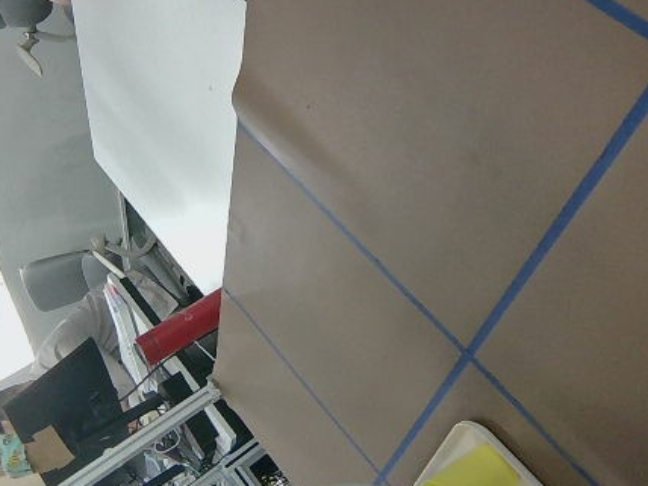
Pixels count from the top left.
How much further from the lens than point column 536, row 35 is point column 512, row 332 (cm)? Return JSON. -> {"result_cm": 17.8}
How much further from the lens than point column 295, row 427 is point column 96, row 429 (cm)? Return JSON. -> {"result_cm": 100.0}
How much further from the lens than point column 270, row 315 is point column 70, row 374 (cm)? Return JSON. -> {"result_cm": 103.2}
How far off is point column 233, row 233 from whoever took this picture (cm)? Return JSON. -> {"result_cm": 106.2}
Distance of point column 233, row 233 relative to point column 512, row 332 (cm)? Return JSON. -> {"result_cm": 51.5}
